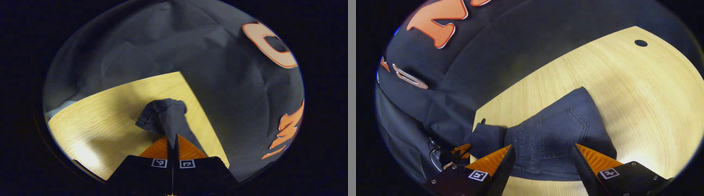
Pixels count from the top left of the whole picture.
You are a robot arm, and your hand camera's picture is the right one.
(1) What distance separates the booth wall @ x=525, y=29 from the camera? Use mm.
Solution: The depth is 287 millimeters.
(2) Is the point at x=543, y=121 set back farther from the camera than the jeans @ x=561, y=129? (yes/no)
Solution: yes
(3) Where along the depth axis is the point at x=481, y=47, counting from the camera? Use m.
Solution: It's 0.306 meters away.
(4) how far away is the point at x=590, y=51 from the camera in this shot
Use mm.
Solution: 339 millimeters.
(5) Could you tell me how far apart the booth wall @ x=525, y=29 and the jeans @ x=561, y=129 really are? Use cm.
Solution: About 32.6 centimeters.
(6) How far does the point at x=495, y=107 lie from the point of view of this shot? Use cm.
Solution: 53.1 centimeters, roughly.
